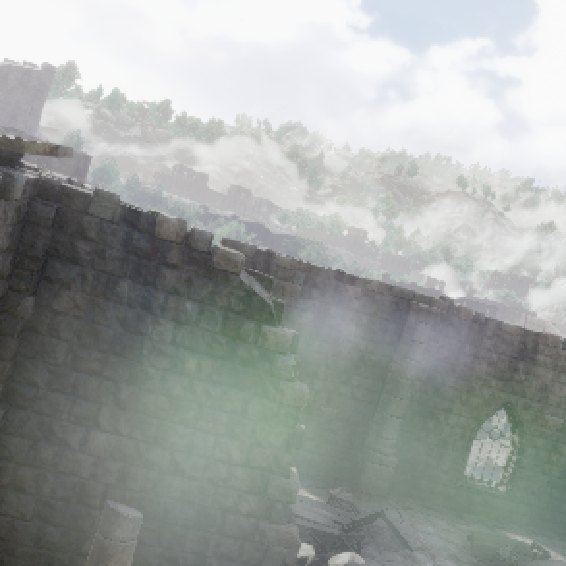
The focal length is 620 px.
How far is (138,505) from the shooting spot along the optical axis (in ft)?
36.1

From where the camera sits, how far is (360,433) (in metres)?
21.2

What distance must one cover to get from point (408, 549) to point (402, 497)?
13.8ft

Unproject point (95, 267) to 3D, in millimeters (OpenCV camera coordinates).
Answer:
(-2962, -247, 10831)

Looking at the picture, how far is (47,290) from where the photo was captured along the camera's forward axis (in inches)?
426

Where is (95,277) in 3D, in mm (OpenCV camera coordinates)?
(-2962, -88, 10834)

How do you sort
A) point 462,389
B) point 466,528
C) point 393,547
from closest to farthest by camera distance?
point 393,547 < point 466,528 < point 462,389

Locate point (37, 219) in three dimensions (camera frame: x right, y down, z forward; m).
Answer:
(-3.71, -0.99, 10.42)

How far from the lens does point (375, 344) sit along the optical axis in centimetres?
2092

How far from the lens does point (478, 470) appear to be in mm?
42793

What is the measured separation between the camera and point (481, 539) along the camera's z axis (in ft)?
58.7

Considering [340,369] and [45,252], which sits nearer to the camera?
[45,252]

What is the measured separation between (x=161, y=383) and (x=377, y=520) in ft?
34.7

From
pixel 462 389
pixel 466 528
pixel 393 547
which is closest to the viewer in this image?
pixel 393 547

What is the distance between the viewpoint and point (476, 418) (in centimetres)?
2131

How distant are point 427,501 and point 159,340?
1441 centimetres

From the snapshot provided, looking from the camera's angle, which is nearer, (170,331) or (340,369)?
(170,331)

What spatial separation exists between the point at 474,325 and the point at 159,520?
534 inches

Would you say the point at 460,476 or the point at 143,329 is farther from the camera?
the point at 460,476

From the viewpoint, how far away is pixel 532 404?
2138 centimetres

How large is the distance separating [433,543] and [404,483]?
3532 millimetres

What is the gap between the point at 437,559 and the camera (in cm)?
1689

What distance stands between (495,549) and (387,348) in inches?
278
